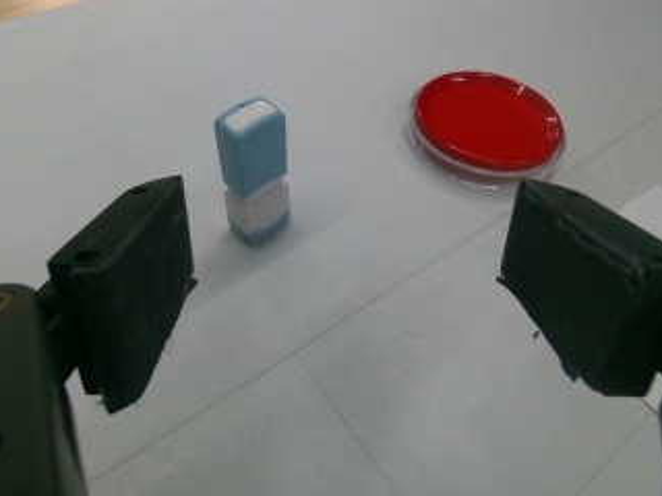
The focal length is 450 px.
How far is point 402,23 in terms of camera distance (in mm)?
310

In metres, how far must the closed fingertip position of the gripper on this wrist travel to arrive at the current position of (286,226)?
0.092

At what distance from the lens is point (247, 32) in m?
0.291

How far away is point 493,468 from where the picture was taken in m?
0.146

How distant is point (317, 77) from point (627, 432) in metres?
0.227

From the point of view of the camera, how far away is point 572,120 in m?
0.257

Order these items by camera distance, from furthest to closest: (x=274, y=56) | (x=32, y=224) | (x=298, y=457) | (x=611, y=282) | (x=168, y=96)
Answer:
1. (x=274, y=56)
2. (x=168, y=96)
3. (x=32, y=224)
4. (x=298, y=457)
5. (x=611, y=282)

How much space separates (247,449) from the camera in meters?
0.143

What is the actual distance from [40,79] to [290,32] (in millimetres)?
153

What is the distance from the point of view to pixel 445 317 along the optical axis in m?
0.177

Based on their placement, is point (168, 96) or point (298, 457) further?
point (168, 96)

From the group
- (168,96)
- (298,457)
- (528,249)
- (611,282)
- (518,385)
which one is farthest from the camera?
(168,96)

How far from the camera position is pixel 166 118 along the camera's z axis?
0.771 feet

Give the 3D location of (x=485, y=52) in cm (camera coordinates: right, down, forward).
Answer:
(10.0, -12.8, 29.5)

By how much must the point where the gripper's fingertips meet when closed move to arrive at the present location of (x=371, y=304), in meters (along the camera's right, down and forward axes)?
(0.014, 0.027, 0.070)

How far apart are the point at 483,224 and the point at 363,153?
6.8 centimetres

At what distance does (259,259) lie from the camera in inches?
7.35

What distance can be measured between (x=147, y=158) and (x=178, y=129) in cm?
2.5

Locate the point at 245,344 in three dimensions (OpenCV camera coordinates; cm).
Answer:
(-3.2, 3.5, 16.4)

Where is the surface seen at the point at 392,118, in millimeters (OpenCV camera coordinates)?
(33, -71, 248)

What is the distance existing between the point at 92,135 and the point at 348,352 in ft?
0.559

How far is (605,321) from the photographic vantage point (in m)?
0.079

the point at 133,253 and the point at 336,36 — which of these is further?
the point at 336,36

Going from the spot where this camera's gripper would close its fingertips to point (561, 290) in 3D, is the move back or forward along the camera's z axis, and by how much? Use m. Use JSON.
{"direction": "back", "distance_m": 0.018}

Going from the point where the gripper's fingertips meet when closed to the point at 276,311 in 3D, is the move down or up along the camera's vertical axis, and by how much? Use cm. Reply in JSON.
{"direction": "down", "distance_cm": 2.9}

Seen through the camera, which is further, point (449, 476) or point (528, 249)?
point (449, 476)

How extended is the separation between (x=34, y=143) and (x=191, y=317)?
0.434ft
